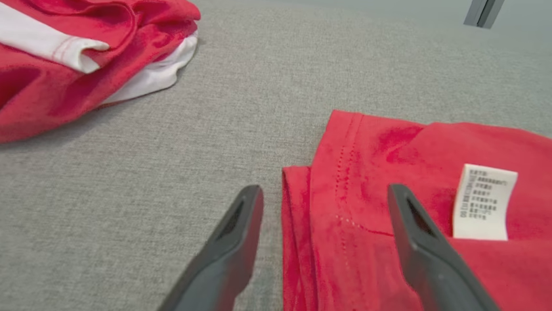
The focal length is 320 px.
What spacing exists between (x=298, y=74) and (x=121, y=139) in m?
0.122

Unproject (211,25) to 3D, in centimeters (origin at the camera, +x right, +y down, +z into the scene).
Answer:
(-5.5, -11.5, 30.1)

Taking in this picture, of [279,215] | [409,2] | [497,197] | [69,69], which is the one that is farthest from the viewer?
[409,2]

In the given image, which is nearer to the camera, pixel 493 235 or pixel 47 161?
pixel 493 235

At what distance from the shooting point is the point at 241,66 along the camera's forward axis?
0.245 m

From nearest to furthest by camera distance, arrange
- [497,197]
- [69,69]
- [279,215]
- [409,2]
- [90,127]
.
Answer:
[497,197]
[279,215]
[69,69]
[90,127]
[409,2]

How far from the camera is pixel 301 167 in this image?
0.530 feet

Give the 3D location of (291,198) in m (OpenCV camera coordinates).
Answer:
(0.007, 0.020, 0.149)

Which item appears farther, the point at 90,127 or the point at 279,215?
the point at 90,127

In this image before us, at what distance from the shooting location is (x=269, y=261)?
0.141 m

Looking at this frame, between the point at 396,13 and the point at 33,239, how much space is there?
66.0 cm

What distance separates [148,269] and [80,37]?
137 mm

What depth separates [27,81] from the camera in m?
0.172

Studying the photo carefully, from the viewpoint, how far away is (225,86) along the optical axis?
0.226 meters

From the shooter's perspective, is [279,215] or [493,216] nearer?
[493,216]

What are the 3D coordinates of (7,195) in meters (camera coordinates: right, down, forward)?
(-0.126, 0.019, 0.169)

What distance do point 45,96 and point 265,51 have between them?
147 millimetres

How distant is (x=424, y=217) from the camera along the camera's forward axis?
3.14 inches

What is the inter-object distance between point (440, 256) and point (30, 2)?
0.254m

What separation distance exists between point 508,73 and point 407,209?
25.1 centimetres

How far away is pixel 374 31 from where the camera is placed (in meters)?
0.307

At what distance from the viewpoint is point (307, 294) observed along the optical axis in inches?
4.78

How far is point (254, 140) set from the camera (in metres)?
0.189
